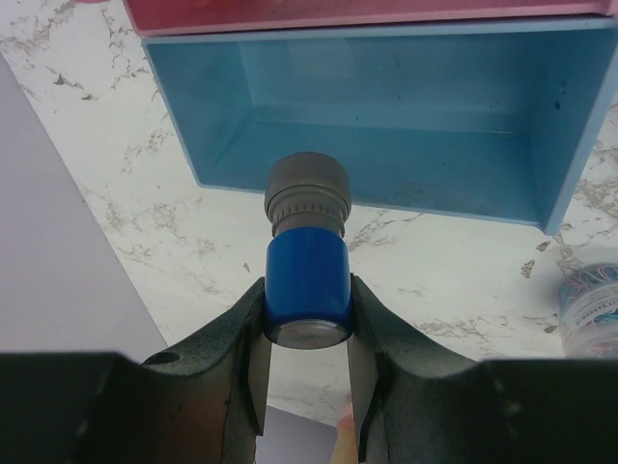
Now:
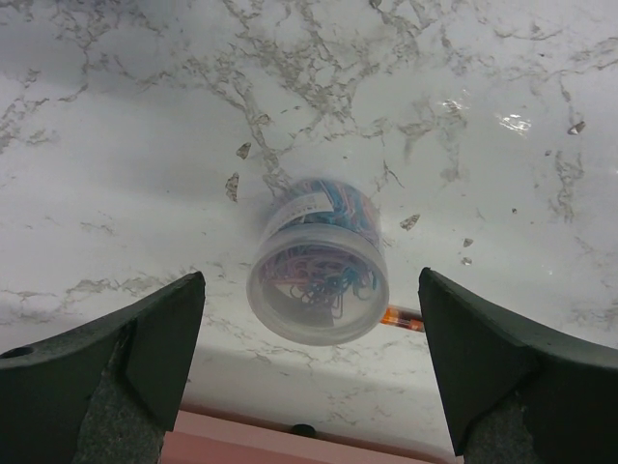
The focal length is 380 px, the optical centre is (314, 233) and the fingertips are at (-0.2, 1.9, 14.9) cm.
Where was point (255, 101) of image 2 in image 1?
[560, 216]
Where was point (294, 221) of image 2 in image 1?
[606, 313]
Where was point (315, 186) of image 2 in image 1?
[611, 273]
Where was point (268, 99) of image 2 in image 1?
[572, 214]
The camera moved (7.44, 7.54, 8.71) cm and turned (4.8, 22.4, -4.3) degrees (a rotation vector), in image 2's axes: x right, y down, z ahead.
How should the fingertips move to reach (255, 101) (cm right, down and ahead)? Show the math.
Match in image 1: (560, 216)
Lens distortion: small
With the camera's turn undone = (560, 216) rotated by (-4.8, -22.4, 4.3) degrees = (384, 259)
Parallax in y = 259 - 101 = 158 px
Pixels from centre = 259 - 233 = 26 px
Depth = (focal length × move down - pixels from centre × move ahead) / parallax = (380 × 7.54 - 26 × 8.71) / 158 = (2865.2 - 226.46) / 158 = 2638.74 / 158 = 16.7 cm
Right of the camera = (x - centre x) × depth / focal length = (255 - 314) × 16.7 / 380 = -2.6 cm
Down from the camera = (y - centre y) × depth / focal length = (101 - 233) × 16.7 / 380 = -5.8 cm
Offset = (right, down, depth) - fingertips = (-2.6, -5.8, 16.7) - (-0.2, 1.9, 14.9) = (-2.4, -7.7, 1.8) cm
Between the fingers? no
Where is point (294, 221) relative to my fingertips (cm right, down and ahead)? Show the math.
Match in image 1: (606, 313)
Lens distortion: small
With the camera's turn undone = (606, 313) rotated by (-4.8, -22.4, 4.3) degrees = (414, 343)
Parallax in y = 343 - 221 = 122 px
Pixels from centre = 343 - 233 = 110 px
Depth = (focal length × move down - pixels from centre × move ahead) / parallax = (380 × 7.54 - 110 × 8.71) / 122 = (2865.2 - 958.1) / 122 = 1907.1 / 122 = 15.6 cm
Right of the camera = (x - centre x) × depth / focal length = (294 - 314) × 15.6 / 380 = -0.8 cm
Down from the camera = (y - centre y) × depth / focal length = (221 - 233) × 15.6 / 380 = -0.5 cm
Offset = (right, down, depth) - fingertips = (-0.8, -0.5, 15.6) - (-0.2, 1.9, 14.9) = (-0.6, -2.4, 0.7) cm
Between the fingers? no
